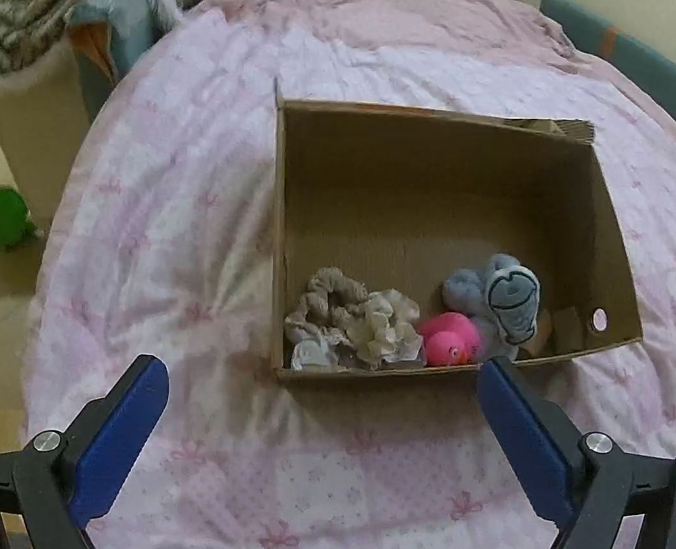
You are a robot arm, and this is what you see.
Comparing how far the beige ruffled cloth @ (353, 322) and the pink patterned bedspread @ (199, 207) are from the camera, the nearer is the beige ruffled cloth.
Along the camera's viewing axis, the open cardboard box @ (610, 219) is 28.0 cm out.
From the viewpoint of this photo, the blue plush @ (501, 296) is 28.1 cm away.
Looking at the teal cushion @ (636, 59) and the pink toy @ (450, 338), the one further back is the teal cushion.
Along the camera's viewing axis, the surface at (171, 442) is 24.5 cm out.
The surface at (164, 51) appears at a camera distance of 48.1 cm.
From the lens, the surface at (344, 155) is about 31.6 cm away.
